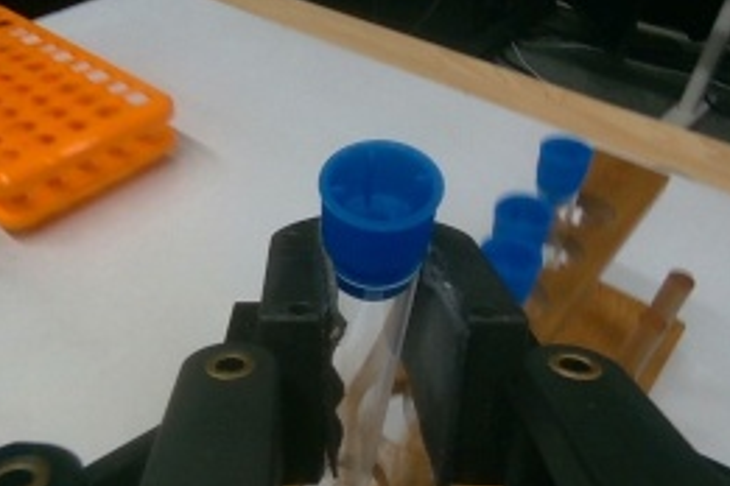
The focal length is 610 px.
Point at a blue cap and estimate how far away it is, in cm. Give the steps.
Position in the image: (378, 177)
Edge pixels: (381, 141), (381, 297)
Apparent span = 297 - 141 = 156 px
Physical span: about 1.9 cm
Distance = focal length * physical span / apparent span = 610 * 1.9 / 156 = 7.4 cm
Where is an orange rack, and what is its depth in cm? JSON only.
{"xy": [34, 121], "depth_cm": 36.3}
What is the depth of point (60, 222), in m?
0.37
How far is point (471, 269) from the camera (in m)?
0.08
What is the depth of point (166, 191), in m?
0.39
